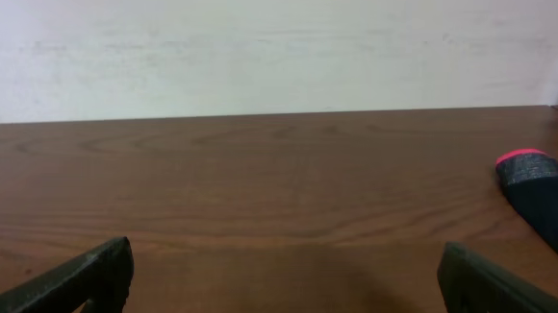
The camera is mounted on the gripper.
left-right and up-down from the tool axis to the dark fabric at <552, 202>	right: 29 centimetres, down: 12 centimetres
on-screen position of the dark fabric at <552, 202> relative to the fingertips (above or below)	above
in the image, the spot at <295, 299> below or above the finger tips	below
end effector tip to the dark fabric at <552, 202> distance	38 centimetres
